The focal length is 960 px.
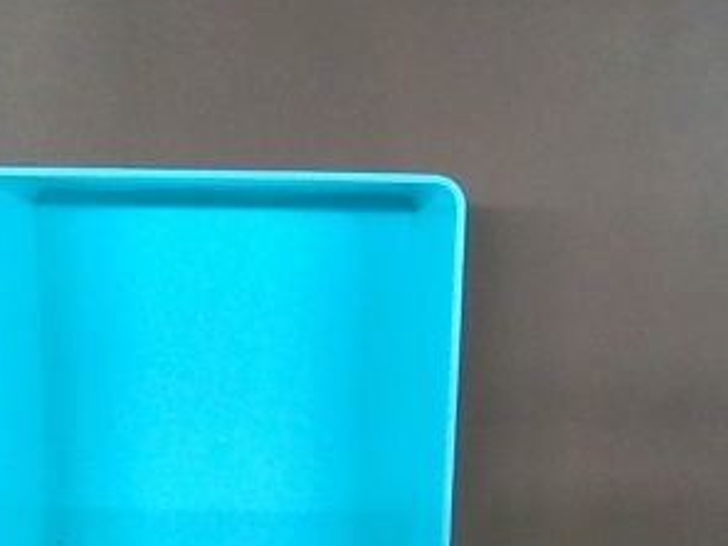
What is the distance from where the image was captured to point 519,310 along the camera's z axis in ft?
1.87

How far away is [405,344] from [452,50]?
169 millimetres

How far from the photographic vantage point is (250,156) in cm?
55.1

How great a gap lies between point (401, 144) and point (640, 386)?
203 mm

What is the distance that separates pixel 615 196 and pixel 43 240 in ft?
1.09

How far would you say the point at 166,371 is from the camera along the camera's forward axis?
0.55 meters

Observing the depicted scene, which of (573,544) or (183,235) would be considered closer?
(183,235)

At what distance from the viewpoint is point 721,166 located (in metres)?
0.57

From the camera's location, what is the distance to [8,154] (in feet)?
1.77

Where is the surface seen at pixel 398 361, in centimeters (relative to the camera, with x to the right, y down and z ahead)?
(2.0, 5.3, 56.2)

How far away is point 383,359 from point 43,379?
0.20 metres

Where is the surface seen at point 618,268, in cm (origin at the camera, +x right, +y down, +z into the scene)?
(14.8, -0.2, 57.3)

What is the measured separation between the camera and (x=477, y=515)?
0.58m

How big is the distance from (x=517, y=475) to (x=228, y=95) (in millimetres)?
282

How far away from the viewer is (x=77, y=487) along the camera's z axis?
55.6cm

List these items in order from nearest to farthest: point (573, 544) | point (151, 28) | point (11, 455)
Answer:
point (11, 455), point (151, 28), point (573, 544)

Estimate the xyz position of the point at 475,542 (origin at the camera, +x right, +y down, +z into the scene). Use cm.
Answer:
(6.7, 16.5, 58.0)

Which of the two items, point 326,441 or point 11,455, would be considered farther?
point 326,441

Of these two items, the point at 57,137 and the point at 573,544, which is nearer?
the point at 57,137

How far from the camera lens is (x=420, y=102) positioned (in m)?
0.56

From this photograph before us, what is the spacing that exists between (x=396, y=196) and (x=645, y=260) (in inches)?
6.19

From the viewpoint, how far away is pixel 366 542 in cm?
57.2

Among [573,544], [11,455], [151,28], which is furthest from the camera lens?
[573,544]
